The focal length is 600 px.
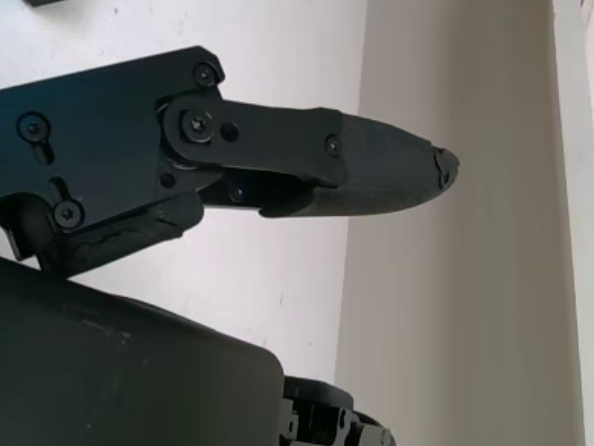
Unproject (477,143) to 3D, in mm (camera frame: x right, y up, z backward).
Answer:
(212, 94, -726)

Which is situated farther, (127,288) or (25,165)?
(127,288)

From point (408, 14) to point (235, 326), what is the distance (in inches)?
22.79

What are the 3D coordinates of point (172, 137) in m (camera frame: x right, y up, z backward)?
(-0.018, 0.012, -0.085)

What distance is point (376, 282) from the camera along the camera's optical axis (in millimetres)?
690

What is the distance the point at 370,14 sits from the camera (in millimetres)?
850

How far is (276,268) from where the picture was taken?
1.595 feet

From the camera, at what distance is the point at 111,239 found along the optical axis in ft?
0.28

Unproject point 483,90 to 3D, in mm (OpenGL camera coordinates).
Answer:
(228, 163, -752)

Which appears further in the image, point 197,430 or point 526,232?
point 526,232

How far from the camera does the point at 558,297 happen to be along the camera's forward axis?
0.63m

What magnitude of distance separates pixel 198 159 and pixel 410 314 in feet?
1.98

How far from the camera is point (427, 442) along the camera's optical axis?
2.014 feet

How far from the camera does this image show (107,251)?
0.09 m

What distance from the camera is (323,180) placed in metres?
0.10

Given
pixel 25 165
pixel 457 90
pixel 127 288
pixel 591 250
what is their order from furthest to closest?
pixel 457 90 > pixel 591 250 > pixel 127 288 > pixel 25 165

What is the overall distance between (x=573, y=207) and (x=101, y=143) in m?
0.55

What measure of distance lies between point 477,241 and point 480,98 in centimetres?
18.9

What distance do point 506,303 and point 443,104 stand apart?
26.2 centimetres

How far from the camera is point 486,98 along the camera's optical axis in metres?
0.75

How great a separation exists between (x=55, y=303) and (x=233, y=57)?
1.326 feet

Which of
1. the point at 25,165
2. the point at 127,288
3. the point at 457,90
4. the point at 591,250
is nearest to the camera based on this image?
the point at 25,165

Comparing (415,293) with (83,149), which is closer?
(83,149)
